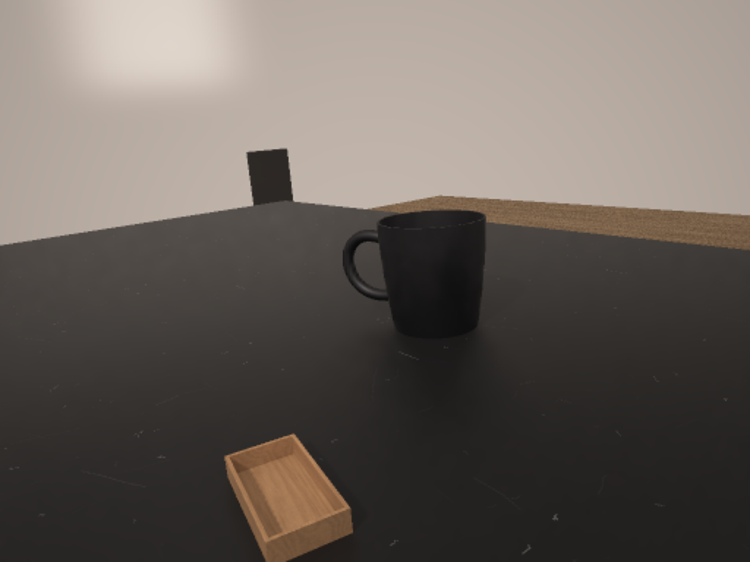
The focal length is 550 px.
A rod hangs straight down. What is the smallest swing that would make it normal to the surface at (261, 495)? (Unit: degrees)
0°
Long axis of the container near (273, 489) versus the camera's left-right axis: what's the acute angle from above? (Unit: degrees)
62°
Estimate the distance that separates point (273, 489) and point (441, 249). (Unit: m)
0.20m
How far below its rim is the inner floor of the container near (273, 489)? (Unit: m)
0.01m
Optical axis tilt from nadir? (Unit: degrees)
75°
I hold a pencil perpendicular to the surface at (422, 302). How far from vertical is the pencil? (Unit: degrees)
83°
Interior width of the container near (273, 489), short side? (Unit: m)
0.03m
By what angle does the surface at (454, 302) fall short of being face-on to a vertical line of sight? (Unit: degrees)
83°
